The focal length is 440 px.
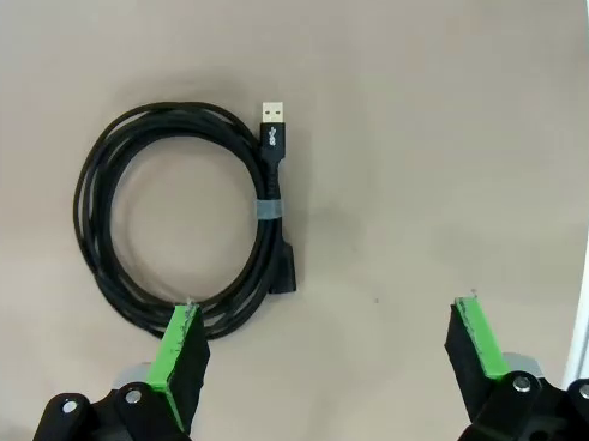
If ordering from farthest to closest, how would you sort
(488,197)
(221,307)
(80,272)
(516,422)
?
(80,272)
(221,307)
(488,197)
(516,422)

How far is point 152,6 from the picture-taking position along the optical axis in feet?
0.903

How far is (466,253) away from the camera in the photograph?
10.16 inches

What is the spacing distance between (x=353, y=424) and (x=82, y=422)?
23.1 centimetres

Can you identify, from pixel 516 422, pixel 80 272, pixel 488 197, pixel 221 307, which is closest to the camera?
pixel 516 422

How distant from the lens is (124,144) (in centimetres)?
27.8

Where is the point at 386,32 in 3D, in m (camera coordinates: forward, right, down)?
(0.254, 0.057, -0.119)

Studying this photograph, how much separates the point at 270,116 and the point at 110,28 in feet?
0.489

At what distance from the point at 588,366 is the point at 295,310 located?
1.170 ft

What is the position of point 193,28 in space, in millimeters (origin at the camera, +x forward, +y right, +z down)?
(272, -70, -131)

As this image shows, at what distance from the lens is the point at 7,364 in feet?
1.061

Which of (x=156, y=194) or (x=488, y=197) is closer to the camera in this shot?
(x=488, y=197)

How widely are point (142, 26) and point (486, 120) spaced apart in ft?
0.797

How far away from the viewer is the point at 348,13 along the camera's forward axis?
25.6 centimetres

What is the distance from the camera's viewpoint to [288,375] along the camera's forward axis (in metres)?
0.282

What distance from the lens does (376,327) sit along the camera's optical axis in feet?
0.887

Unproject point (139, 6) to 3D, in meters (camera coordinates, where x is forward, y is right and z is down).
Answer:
(0.277, -0.114, -0.155)

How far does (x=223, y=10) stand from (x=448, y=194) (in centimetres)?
19.1

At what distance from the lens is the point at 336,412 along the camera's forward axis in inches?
11.00

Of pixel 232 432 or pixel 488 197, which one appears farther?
pixel 232 432

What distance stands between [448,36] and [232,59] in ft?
0.459

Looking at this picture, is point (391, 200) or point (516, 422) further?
point (391, 200)

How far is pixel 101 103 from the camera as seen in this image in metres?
0.286
